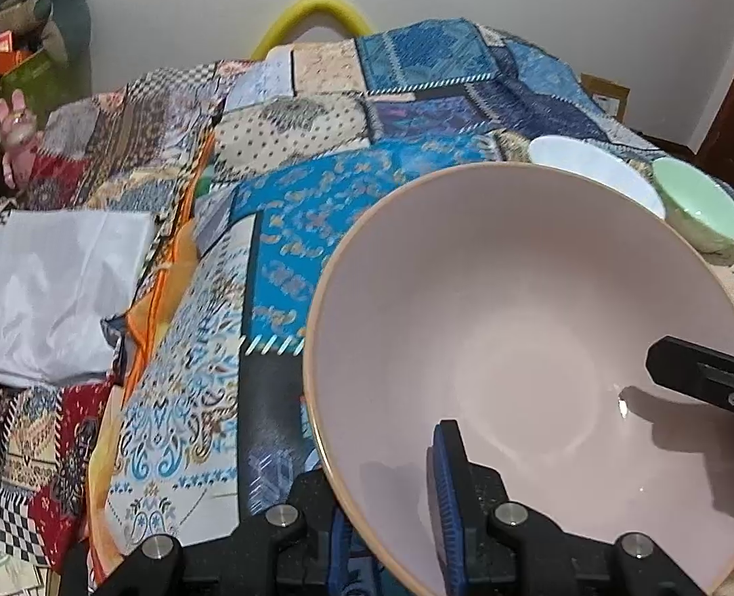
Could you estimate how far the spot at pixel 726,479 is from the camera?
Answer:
3.7 in
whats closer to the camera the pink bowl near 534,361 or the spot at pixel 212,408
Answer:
the pink bowl near 534,361
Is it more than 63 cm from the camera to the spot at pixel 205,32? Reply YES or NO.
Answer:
YES
